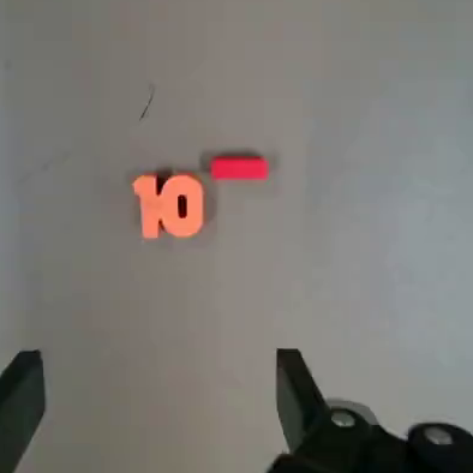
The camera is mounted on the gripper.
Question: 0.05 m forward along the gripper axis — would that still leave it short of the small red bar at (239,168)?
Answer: Yes.

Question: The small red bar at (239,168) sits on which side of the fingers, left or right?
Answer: Right.

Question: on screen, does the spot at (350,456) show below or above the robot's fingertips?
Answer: Below.

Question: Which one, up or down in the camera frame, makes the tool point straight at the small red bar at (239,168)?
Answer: Up.

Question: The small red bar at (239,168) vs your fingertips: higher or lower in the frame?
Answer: Higher.

